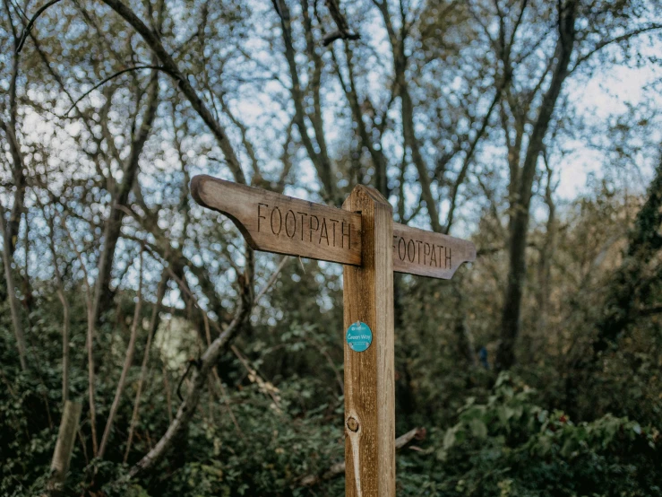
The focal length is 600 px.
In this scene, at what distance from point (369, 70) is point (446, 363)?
3740 mm

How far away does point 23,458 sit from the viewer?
431cm

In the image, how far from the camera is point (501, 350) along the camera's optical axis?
762 centimetres

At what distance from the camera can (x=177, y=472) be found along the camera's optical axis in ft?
14.8

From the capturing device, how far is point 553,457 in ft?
17.7

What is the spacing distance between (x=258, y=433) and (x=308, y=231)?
3.12 m

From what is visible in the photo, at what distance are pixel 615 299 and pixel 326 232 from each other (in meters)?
5.19

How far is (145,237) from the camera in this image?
5.99m

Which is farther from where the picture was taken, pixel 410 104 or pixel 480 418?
pixel 410 104

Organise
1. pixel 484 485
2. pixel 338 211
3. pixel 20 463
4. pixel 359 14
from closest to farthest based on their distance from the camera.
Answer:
1. pixel 338 211
2. pixel 20 463
3. pixel 484 485
4. pixel 359 14

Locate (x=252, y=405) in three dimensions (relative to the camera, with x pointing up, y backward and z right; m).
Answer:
(-1.58, -6.10, -0.80)

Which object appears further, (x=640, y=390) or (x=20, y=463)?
(x=640, y=390)

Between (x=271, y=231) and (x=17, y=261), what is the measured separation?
12.4 feet

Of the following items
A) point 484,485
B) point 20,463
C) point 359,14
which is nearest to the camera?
point 20,463

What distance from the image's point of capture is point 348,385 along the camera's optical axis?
8.08 ft

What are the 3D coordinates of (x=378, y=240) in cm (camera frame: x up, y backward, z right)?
(3, -251, 20)

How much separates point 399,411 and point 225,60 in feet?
14.3

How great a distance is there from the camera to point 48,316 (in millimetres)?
5496

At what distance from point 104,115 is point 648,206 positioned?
5602 millimetres

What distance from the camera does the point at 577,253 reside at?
8.64 meters

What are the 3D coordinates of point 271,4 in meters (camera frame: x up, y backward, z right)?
(2.71, -6.73, -0.66)

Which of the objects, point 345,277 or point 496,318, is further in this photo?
point 496,318

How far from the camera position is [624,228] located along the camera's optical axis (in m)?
7.29
